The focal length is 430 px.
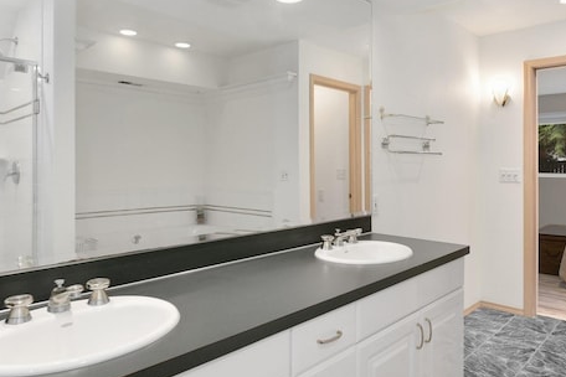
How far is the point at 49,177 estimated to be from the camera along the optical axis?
136 cm

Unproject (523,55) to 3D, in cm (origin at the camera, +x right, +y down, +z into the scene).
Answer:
(202, -112, 353)

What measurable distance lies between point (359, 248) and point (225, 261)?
73cm

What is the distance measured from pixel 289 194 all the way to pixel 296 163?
0.16 meters

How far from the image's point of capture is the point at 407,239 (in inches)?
93.8

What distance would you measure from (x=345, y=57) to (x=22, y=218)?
1777 mm

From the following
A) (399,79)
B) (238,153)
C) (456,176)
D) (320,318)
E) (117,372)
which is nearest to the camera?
(117,372)

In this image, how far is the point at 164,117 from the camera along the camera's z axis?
1.62m

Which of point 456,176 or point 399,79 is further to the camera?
point 456,176

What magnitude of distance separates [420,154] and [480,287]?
62.8 inches

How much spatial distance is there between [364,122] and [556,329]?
2.32m

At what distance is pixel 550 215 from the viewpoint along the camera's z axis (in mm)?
6122

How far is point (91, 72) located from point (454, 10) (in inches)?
107

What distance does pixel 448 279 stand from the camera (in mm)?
2068

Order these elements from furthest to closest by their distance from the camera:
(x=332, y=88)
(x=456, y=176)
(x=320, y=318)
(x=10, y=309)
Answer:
(x=456, y=176), (x=332, y=88), (x=320, y=318), (x=10, y=309)

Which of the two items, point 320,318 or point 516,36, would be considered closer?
point 320,318

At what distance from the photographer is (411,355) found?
182cm

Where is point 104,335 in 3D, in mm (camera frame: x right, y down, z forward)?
(-489, 404, 1229)

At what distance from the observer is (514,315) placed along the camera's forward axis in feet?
11.9

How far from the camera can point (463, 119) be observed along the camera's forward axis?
3.58 metres

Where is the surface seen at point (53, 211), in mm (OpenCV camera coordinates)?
(-711, 70, 1377)

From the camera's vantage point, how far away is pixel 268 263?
183 cm
